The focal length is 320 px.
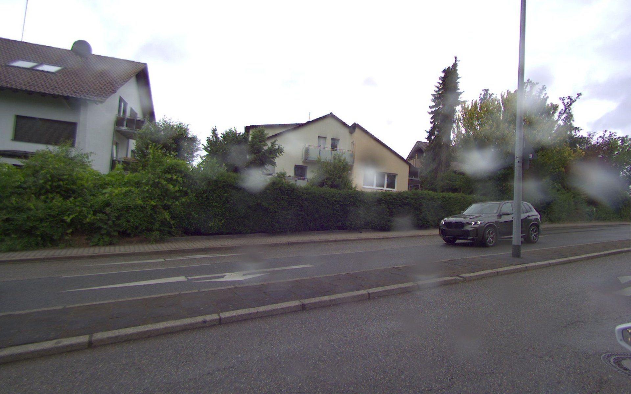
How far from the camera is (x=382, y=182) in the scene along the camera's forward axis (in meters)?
29.4

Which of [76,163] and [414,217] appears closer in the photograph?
[76,163]

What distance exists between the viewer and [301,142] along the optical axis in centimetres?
2918

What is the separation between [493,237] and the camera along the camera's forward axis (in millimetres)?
12511

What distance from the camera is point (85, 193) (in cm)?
1157

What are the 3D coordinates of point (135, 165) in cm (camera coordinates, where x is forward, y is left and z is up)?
(1563, 883, 159)

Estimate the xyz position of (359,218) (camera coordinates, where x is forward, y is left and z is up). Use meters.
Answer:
(17.61, -2.28, -1.03)

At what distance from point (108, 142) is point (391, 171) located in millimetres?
22242

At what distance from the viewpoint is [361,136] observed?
28920 mm

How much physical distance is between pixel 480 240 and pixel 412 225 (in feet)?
23.3

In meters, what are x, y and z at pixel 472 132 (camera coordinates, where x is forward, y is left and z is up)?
(26.93, -12.86, 5.37)

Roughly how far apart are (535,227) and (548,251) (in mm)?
5388

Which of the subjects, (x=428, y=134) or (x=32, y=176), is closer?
(x=32, y=176)

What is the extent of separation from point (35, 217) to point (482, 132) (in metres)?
27.7

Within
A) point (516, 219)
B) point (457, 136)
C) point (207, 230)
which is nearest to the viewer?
point (516, 219)

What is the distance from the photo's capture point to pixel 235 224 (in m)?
14.1

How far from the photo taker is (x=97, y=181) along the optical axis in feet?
40.8

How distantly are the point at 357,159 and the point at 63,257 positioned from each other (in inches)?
896

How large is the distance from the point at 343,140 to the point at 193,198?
760 inches

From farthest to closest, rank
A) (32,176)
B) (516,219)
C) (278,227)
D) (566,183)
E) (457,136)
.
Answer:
(566,183) > (457,136) > (278,227) > (32,176) > (516,219)

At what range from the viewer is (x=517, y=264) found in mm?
7610

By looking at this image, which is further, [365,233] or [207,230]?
[365,233]

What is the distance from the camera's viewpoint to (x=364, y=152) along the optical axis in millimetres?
28905
